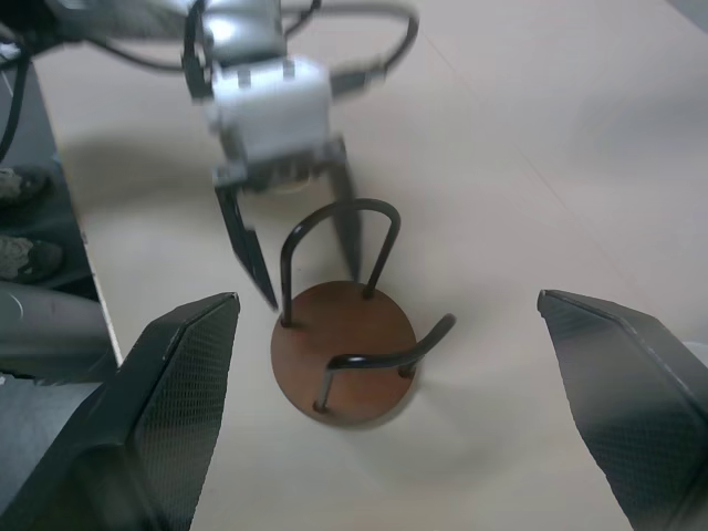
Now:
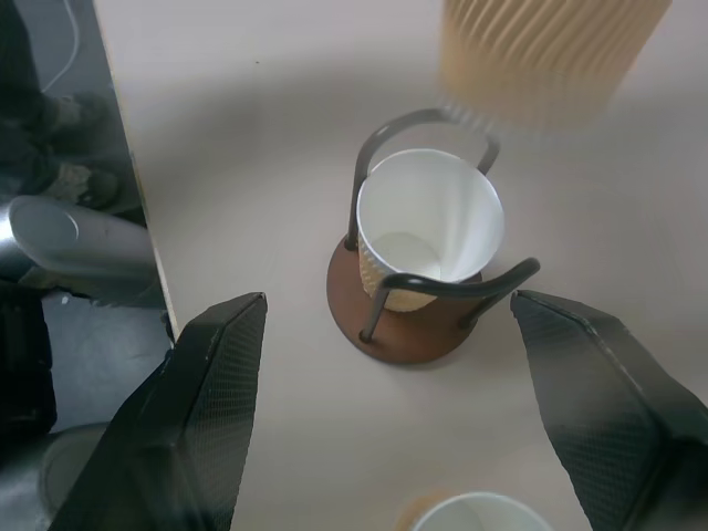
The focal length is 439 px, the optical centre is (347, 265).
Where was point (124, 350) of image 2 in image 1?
hidden
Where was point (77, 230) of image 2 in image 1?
[22, 310]
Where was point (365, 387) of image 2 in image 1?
[320, 450]
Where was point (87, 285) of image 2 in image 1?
[32, 367]
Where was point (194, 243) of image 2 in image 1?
[145, 321]
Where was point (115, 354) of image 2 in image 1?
hidden
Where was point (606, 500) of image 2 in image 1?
on the gripper
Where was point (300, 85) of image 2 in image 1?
hidden
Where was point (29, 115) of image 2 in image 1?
out of view
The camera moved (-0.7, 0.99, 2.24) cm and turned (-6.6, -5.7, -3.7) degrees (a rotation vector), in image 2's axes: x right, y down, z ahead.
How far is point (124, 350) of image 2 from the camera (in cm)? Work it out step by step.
In image 1: hidden, so can't triangulate
Depth ≈ 98.9 cm
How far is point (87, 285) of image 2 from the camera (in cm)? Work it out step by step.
In image 1: (32, 367)
Lens distortion: small
Without the rotation = (32, 367) rotated by (6.6, 5.7, 3.7) degrees = (95, 293)
Shift in x = 95 − 87 = 8 px, too small to triangulate
Depth ≈ 43.9 cm
